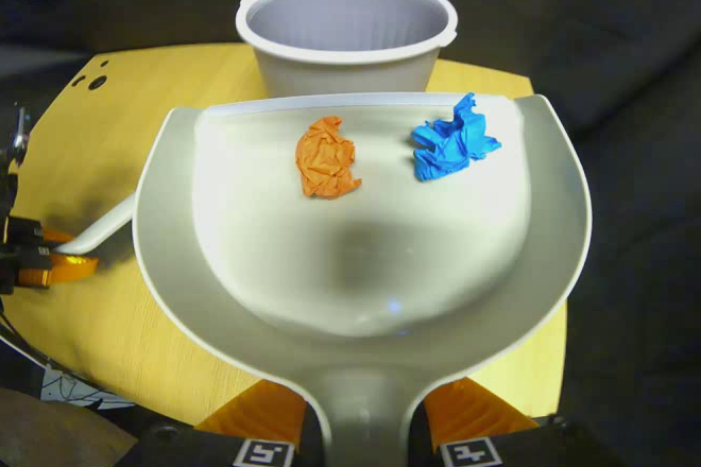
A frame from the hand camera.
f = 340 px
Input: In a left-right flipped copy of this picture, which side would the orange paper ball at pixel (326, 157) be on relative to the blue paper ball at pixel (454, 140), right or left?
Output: Right.
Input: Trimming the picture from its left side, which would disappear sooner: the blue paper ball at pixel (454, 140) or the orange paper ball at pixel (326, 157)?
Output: The orange paper ball.
